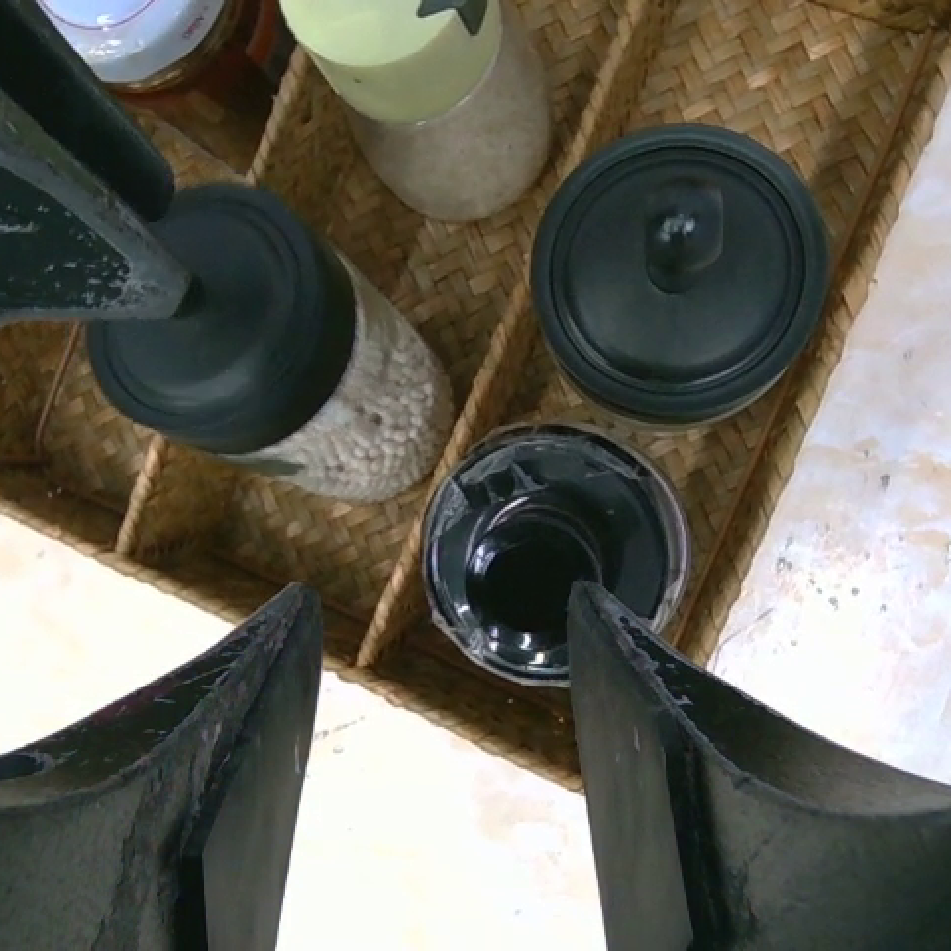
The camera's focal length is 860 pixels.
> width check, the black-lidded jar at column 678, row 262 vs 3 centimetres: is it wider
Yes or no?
Yes
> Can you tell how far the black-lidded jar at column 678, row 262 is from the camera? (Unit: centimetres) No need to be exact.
15 centimetres
